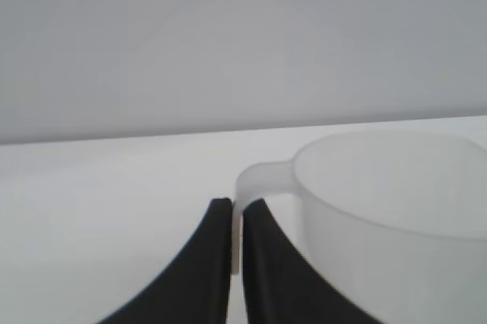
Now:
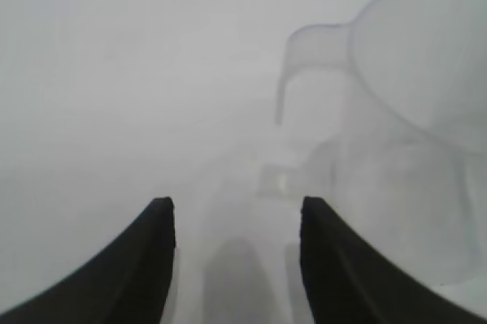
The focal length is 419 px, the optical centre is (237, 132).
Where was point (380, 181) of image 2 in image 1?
out of view
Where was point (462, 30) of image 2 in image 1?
[467, 295]
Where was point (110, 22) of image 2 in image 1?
[133, 249]
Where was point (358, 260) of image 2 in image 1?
on the gripper
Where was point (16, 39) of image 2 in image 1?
[46, 264]
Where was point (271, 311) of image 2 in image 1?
out of view
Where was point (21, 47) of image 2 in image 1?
[49, 275]
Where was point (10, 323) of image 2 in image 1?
on the gripper
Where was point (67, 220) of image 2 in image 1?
out of view
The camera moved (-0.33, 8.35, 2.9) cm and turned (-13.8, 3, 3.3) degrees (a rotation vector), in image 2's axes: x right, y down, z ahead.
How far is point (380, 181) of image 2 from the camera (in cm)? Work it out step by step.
Match in image 1: out of view, so can't triangulate
Depth ≈ 17.5 cm
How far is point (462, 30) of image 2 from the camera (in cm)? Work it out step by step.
Match in image 1: (467, 295)
Lens distortion: small
Without the rotation = (467, 295) rotated by (13.8, -3, -3.3) degrees = (433, 173)
Parallax in y = 173 - 30 = 143 px
Pixels from centre = 173 - 132 = 41 px
Depth = (focal length × move down - pixels from centre × move ahead) / parallax = (419 × 8.35 - 41 × 2.9) / 143 = (3498.65 - 118.9) / 143 = 3379.75 / 143 = 23.6 cm
